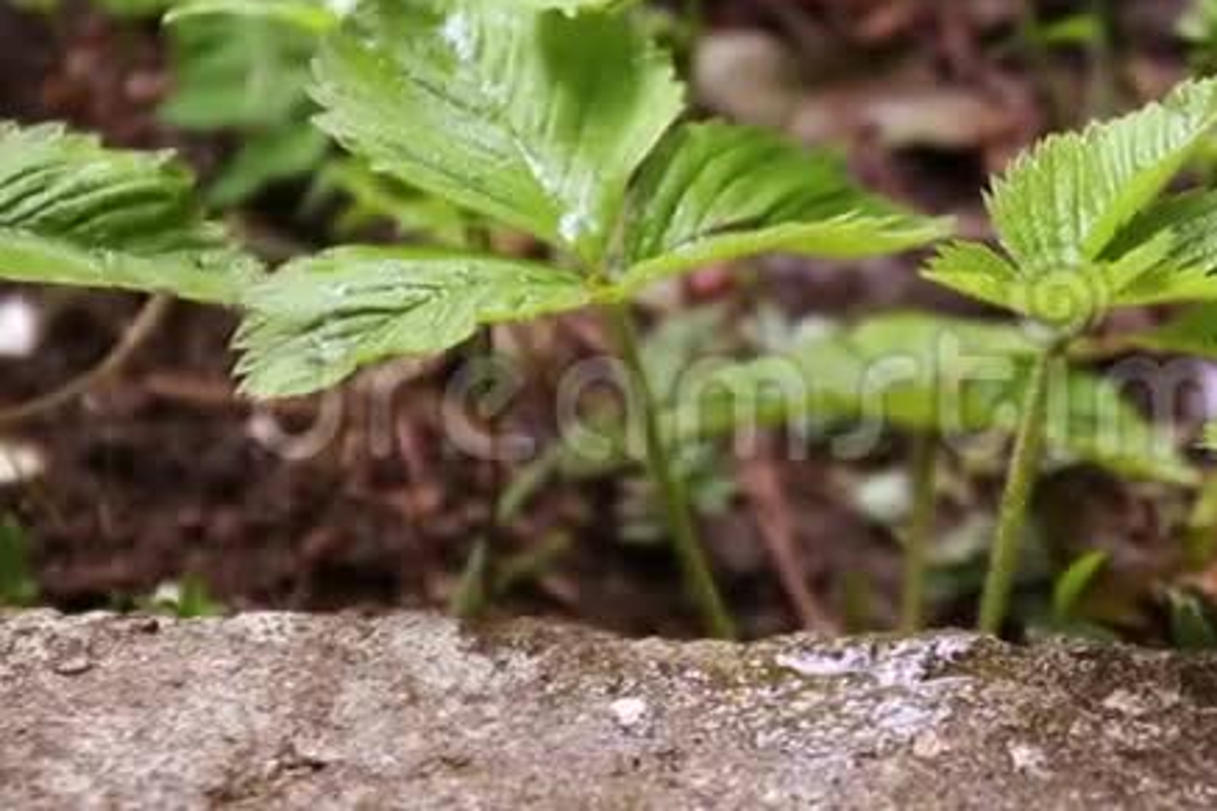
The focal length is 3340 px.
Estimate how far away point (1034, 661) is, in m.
0.42
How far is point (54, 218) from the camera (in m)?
0.45
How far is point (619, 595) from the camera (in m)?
0.57
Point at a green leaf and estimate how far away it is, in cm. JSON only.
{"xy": [499, 101], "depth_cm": 46.3}
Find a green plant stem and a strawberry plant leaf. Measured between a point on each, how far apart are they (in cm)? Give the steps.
Green plant stem: at (669, 483), depth ~ 47.7 cm
Strawberry plant leaf: at (928, 391), depth ~ 52.1 cm
Offset across the image ~ 4.1 cm
Depth offset = 52.1 - 47.7 = 4.4 cm
Distance = sqrt(offset across the image**2 + depth offset**2) = sqrt(4.1**2 + 4.4**2) = 6.0 cm
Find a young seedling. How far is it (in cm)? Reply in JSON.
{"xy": [544, 182], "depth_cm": 45.6}
